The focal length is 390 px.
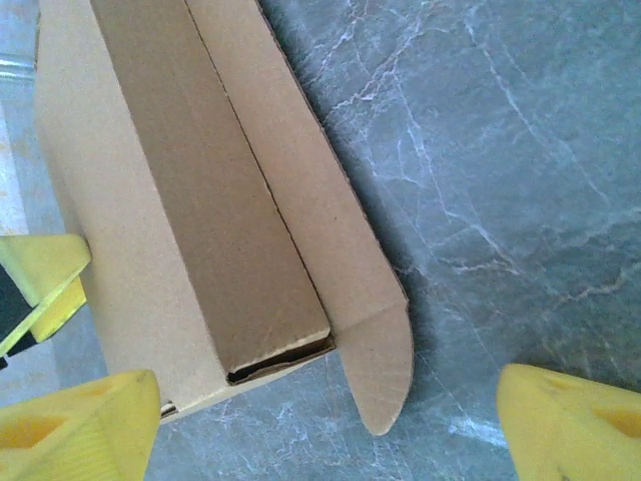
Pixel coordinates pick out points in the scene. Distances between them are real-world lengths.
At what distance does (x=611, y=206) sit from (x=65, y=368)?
658 mm

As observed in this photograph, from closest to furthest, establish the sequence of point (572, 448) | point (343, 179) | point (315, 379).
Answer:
point (572, 448) → point (343, 179) → point (315, 379)

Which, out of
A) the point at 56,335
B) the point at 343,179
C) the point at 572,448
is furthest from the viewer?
the point at 56,335

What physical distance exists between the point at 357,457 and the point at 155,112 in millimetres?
139

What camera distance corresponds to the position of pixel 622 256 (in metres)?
0.075

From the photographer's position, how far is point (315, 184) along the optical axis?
0.124m

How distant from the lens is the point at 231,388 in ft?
0.365

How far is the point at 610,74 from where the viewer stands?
72 mm

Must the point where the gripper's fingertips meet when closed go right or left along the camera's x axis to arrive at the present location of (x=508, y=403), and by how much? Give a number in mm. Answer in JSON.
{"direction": "right", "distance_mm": 42}

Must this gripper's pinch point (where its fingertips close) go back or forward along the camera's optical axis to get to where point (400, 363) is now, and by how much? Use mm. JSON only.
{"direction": "forward", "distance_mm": 18}

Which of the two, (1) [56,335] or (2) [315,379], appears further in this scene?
(1) [56,335]

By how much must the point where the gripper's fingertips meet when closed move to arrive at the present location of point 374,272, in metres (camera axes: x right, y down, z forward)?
(0.014, -0.025, 0.020)

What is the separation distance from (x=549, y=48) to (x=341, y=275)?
7.8 centimetres

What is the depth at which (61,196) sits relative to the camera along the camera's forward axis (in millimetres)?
228

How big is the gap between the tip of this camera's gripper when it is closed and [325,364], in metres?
0.050

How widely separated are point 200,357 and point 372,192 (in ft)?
0.232

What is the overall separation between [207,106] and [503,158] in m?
0.104

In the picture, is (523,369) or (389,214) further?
(389,214)

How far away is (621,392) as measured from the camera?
75mm

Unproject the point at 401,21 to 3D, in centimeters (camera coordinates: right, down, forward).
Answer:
(2.0, -5.6, 10.0)

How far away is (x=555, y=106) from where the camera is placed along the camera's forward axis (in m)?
0.079

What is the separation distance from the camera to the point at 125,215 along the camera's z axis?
0.148 m

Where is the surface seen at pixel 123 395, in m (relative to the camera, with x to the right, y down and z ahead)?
(-0.041, 0.032, 0.079)

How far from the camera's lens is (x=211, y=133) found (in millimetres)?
139

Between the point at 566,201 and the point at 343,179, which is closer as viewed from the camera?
the point at 566,201

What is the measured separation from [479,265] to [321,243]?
1.99 inches

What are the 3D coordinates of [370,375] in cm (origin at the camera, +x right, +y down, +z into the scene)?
(1.4, 4.2, 11.9)
